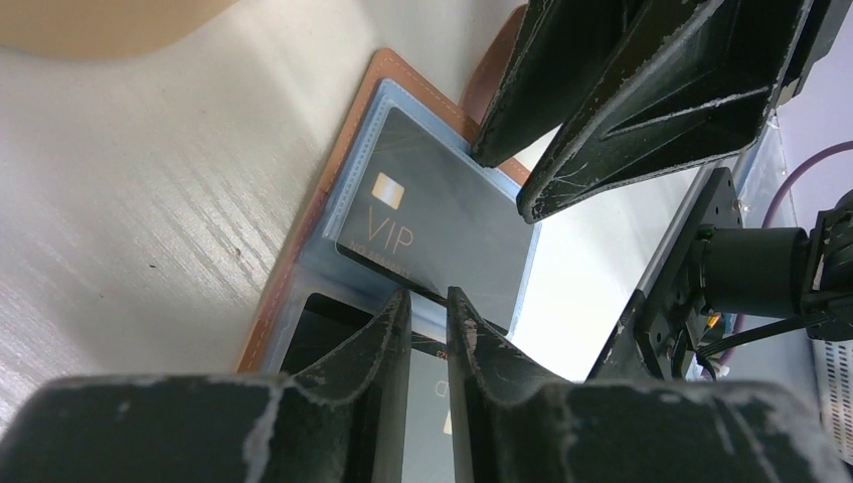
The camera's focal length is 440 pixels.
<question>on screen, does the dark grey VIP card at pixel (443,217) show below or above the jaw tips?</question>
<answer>above</answer>
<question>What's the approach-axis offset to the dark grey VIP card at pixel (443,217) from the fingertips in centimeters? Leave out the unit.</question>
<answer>2.8</answer>
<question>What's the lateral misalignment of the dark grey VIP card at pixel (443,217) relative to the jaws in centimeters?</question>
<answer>0.6 to the right</answer>
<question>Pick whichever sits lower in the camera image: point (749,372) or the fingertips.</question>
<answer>point (749,372)</answer>
